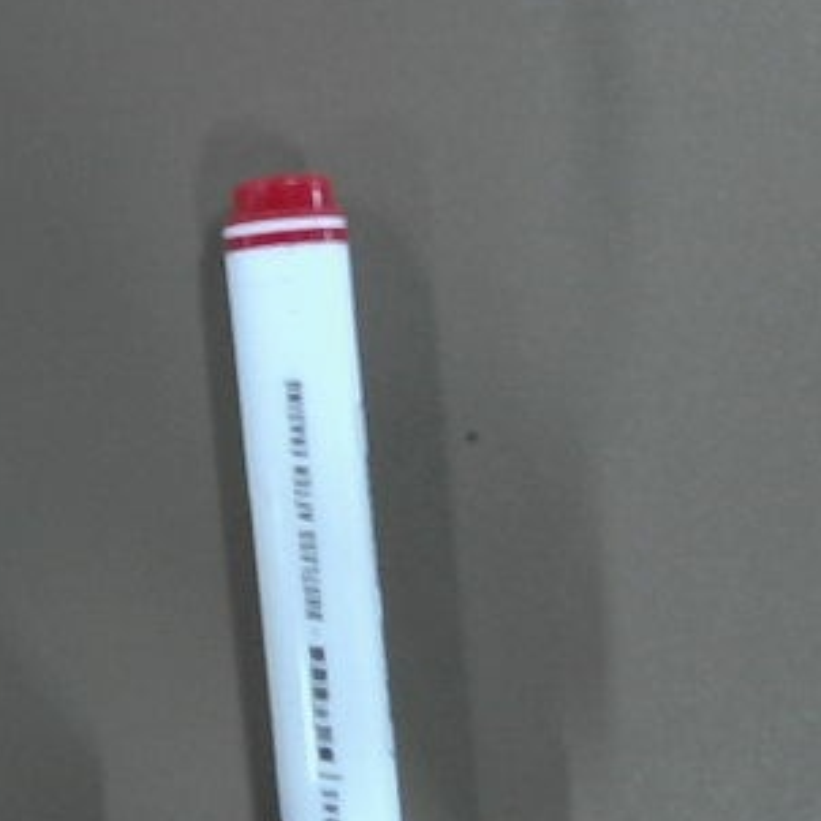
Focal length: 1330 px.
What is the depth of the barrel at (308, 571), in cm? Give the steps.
Physical size ≈ 1.5 cm
Edges: (256, 576), (375, 565)
Size in the image = √((375 - 256)² + (576 - 565)²) = 120 px
Distance from the camera = focal length × physical size / size in the image = 1330 × 1.5 / 120 = 16.6 cm
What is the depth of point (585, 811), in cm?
18.3
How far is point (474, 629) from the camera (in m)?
0.18
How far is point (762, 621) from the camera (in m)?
0.18
